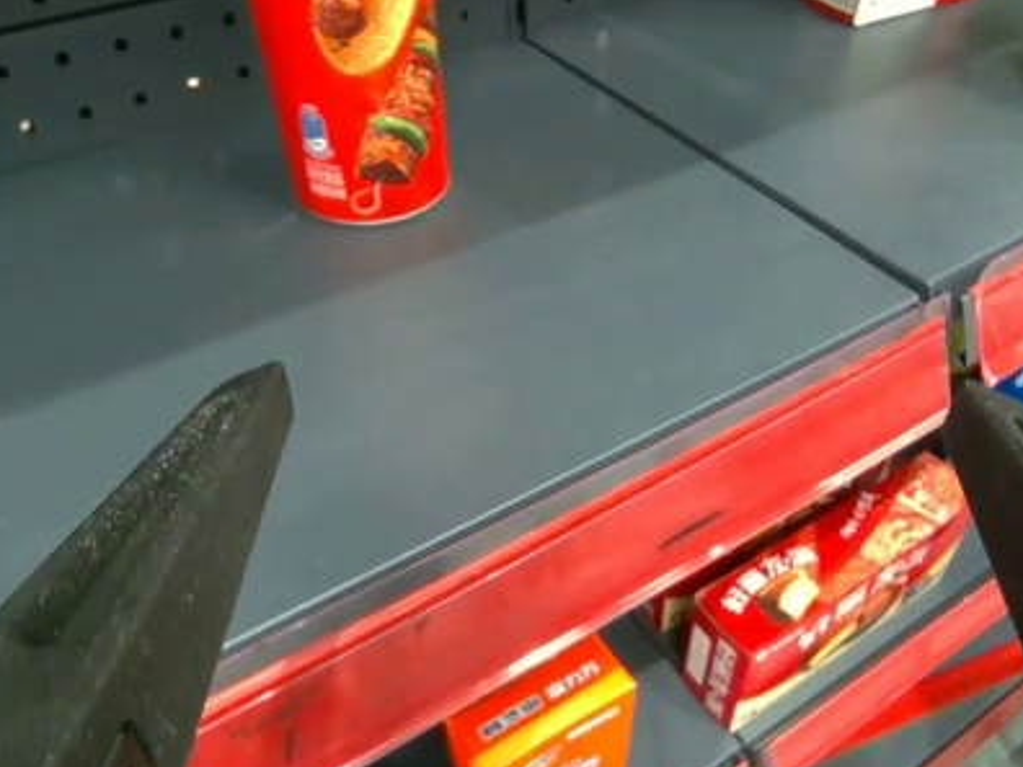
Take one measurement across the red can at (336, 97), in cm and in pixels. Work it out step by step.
Real span ≈ 6.3 cm
Edges: (274, 102), (441, 89)
Apparent span = √((441 − 274)² + (102 − 89)²) = 168 px
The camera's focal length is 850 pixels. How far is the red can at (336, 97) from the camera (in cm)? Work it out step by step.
Distance from the camera = focal length × real span ÷ apparent span = 850 × 6.3 ÷ 168 = 31.9 cm
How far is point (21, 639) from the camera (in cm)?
7.8
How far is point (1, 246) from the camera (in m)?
0.34
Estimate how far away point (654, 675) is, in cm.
67.7
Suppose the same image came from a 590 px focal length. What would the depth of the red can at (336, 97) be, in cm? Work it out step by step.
Distance from the camera = focal length × real span ÷ apparent span = 590 × 6.3 ÷ 168 = 22.1 cm
